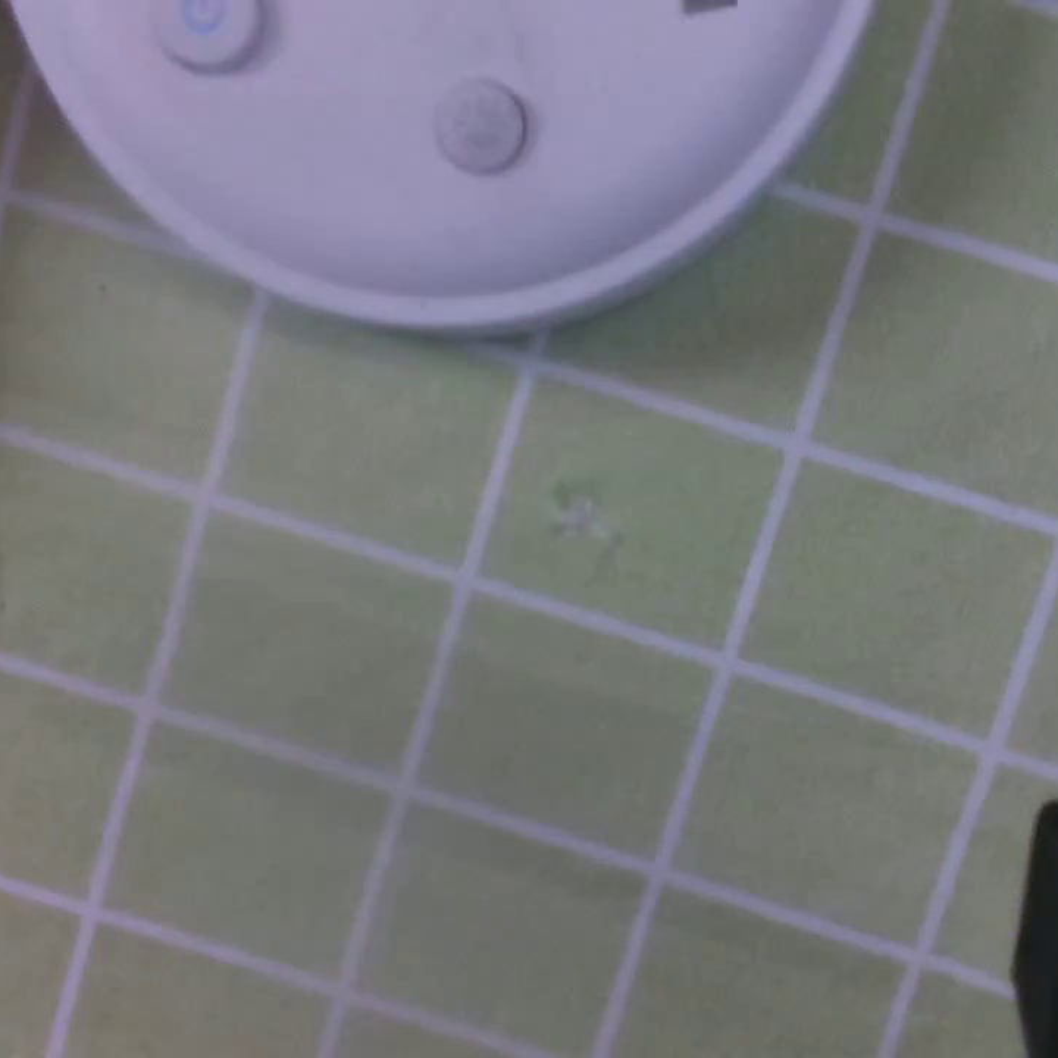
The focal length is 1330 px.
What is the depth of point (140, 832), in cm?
24.2
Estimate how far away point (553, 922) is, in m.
0.241
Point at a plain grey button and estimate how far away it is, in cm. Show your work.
Location: (481, 108)
Endpoints: (482, 78), (482, 174)
Apparent size = 174 - 78 = 96 px
Actual size ≈ 1.3 cm
Distance from the camera = focal length * actual size / apparent size = 1330 * 1.3 / 96 = 18.0 cm
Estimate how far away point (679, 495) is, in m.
0.231
